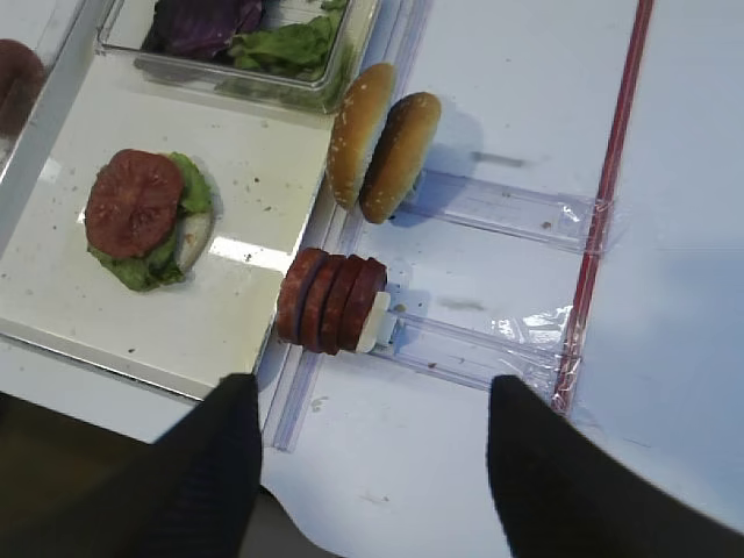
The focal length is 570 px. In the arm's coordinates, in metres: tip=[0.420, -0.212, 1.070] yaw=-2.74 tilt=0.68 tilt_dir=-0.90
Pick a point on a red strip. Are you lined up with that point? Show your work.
Red strip: at (608, 183)
Going straight down, the gripper lands at: (455, 418)
Error right in the picture: about 0.109 m
Error up in the picture: about 0.158 m
Picture right, in the arm's axes = (cos(yaw), sin(yaw)) = (cos(-2.74), sin(-2.74)) = (-0.920, -0.391)
Picture up, in the arm's axes = (-sin(yaw), cos(yaw)) = (0.391, -0.920)
Move = error right * picture right + error up * picture up = 0.109 * (-0.920, -0.391) + 0.158 * (0.391, -0.920) = (-0.039, -0.188) m
Target = tip + move = (0.420, -0.212) + (-0.039, -0.188) = (0.381, -0.400) m
Distance to move = sqrt((-0.039)^2 + (-0.188)^2) = 0.192 m
Lined up (within 0.02 m)? 0.192 >= 0.02, so no
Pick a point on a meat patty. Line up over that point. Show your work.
Meat patty: at (135, 194)
Going straight down, the gripper lands at: (455, 418)
Error right in the picture: about -0.219 m
Error up in the picture: about 0.155 m
Picture right, in the arm's axes = (cos(yaw), sin(yaw)) = (cos(-2.74), sin(-2.74)) = (-0.920, -0.391)
Picture up, in the arm's axes = (-sin(yaw), cos(yaw)) = (0.391, -0.920)
Move = error right * picture right + error up * picture up = -0.219 * (-0.920, -0.391) + 0.155 * (0.391, -0.920) = (0.262, -0.057) m
Target = tip + move = (0.420, -0.212) + (0.262, -0.057) = (0.682, -0.269) m
Distance to move = sqrt(0.262^2 + (-0.057)^2) = 0.268 m
Lined up already (within 0.02 m)? 0.268 >= 0.02, so no
